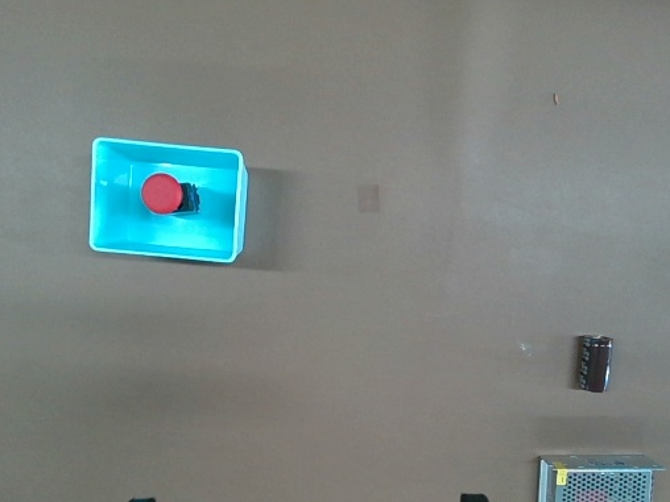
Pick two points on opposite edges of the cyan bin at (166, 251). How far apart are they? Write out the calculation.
Real span ≈ 15.2 cm
Edge pixels: (92, 194), (245, 208)
Span in the image = √((245 - 92)² + (208 - 194)²) = 154 px
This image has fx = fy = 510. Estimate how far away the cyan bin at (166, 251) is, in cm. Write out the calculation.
Depth = focal length · real span / span in the image = 510 · 15.2 / 154 = 50.3 cm
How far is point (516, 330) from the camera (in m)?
0.59
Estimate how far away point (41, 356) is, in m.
0.58
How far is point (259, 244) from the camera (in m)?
0.57
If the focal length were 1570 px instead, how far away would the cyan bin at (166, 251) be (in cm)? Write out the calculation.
Depth = focal length · real span / span in the image = 1570 · 15.2 / 154 = 155.0 cm
